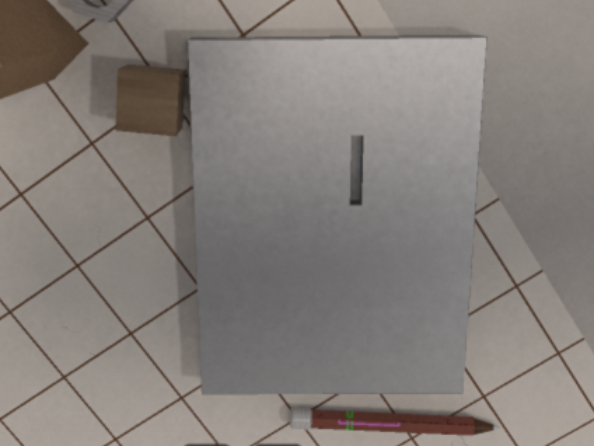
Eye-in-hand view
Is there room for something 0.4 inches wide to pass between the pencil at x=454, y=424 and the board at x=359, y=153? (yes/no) Yes
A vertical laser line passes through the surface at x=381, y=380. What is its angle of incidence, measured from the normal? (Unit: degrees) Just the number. 0
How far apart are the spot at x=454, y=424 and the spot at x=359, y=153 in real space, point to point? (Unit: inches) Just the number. 5.6
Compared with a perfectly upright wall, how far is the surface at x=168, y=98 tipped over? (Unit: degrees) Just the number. 90
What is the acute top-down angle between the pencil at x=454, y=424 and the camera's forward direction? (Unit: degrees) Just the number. 84
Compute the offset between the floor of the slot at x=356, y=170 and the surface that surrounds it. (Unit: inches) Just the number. 0.4
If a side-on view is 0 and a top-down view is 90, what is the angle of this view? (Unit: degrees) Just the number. 75
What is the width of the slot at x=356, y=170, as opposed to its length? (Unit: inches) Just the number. 0.2
